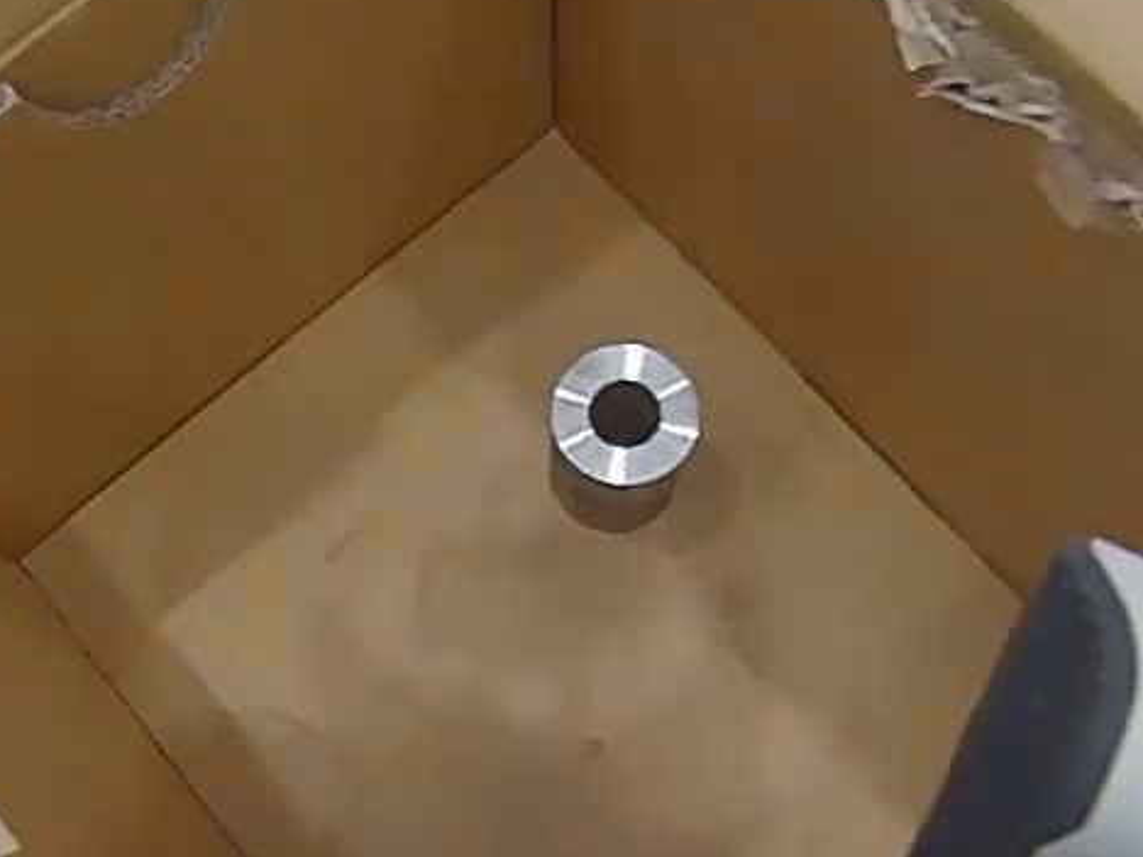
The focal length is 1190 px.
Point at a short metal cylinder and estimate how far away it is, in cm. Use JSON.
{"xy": [624, 406], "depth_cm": 31.3}
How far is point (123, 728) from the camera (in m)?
0.325
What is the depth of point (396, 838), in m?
0.333
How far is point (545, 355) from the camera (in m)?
0.361
